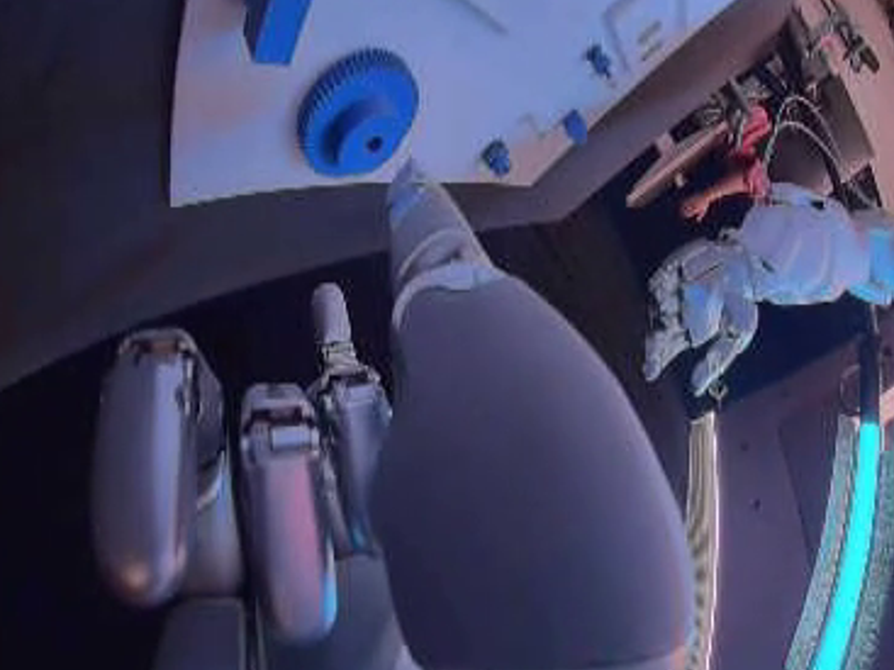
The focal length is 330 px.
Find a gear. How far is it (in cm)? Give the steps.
Position in the image: (356, 115)
Edges: (310, 160), (405, 66)
Size in the image = sqrt((405 - 310)^2 + (160 - 66)^2) = 134 px
Actual size ≈ 5.7 cm
Depth = focal length * actual size / size in the image = 330 * 5.7 / 134 = 14.0 cm
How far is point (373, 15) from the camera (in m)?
0.107
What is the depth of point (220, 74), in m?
0.093
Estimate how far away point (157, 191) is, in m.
0.121
